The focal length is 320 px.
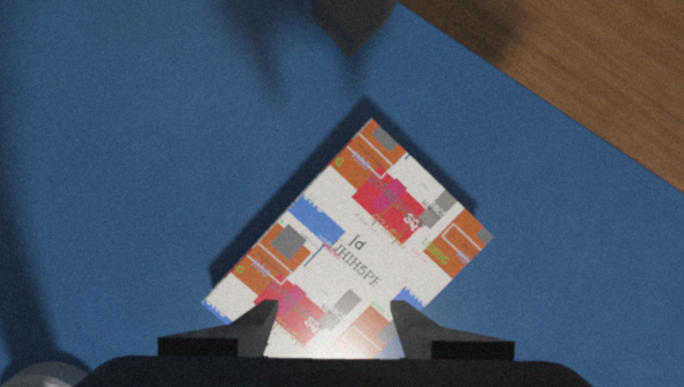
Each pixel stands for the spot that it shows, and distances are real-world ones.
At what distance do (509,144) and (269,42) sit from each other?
21.3 centimetres

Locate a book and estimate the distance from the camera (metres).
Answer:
(352, 253), 0.250 metres

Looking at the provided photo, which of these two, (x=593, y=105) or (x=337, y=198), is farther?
(x=593, y=105)

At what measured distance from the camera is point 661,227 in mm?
295

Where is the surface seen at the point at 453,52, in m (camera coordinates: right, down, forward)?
(0.088, -0.113, 0.265)

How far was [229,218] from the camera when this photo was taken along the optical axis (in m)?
0.268

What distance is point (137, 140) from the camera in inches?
10.06

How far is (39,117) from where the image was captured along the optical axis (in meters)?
0.248

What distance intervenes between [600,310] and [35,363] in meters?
0.501

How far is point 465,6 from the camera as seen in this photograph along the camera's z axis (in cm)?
95.6

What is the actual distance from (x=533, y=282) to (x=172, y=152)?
0.327 metres

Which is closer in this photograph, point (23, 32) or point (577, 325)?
point (23, 32)

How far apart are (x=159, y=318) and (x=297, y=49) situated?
254mm

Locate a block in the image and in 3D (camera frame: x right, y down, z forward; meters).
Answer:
(353, 11), at (0.007, -0.120, 0.216)

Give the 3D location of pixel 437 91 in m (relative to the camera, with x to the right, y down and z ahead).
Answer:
(0.077, -0.082, 0.268)

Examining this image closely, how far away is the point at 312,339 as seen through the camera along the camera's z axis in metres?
0.256

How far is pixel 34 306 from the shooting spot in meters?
0.265

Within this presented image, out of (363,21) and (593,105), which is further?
(593,105)

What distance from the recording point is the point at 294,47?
0.256 metres
